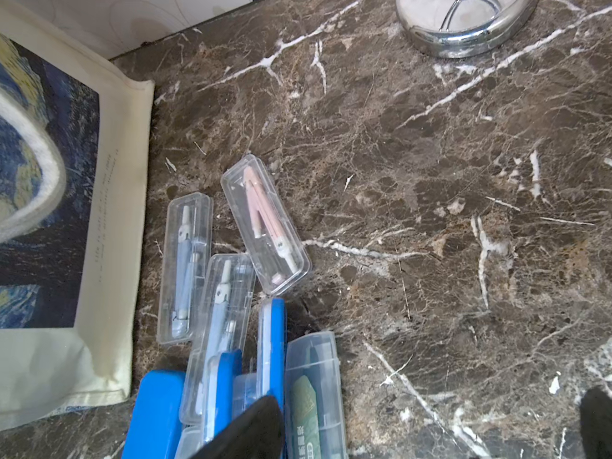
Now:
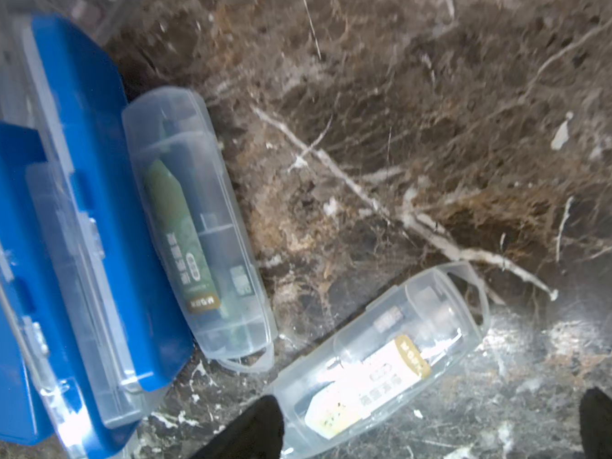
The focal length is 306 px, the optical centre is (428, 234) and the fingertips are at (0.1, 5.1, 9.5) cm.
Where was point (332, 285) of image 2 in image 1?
out of view
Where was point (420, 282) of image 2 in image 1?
out of view
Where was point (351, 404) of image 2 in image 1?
out of view
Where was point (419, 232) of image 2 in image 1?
[464, 441]
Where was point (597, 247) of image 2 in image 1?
out of view
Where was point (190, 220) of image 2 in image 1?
[316, 419]
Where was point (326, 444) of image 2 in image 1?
out of view
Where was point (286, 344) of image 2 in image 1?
out of view
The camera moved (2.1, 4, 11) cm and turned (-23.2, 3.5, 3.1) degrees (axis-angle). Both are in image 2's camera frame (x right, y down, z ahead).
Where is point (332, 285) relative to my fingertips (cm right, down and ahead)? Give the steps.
Same point in image 1: out of view, so can't triangulate
Depth ≈ 16.4 cm
Right of the camera ≈ -5.2 cm
Down from the camera ≈ 2.5 cm
Offset = (right, down, depth) - fingertips = (-5.2, 2.5, 16.4) - (0.1, 5.1, 9.5) = (-5.3, -2.6, 6.9) cm
Is that point where the fingertips would close? no
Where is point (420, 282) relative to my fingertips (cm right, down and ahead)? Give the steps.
Same point in image 1: out of view, so can't triangulate
Depth ≈ 14.2 cm
Right of the camera = (x - centre x) × depth / focal length = (420 - 428) × 14.2 / 306 = -0.4 cm
Down from the camera = (y - centre y) × depth / focal length = (282 - 234) × 14.2 / 306 = 2.2 cm
Offset = (right, down, depth) - fingertips = (-0.4, 2.2, 14.2) - (0.1, 5.1, 9.5) = (-0.5, -2.9, 4.7) cm
Is that point where the fingertips would close? no
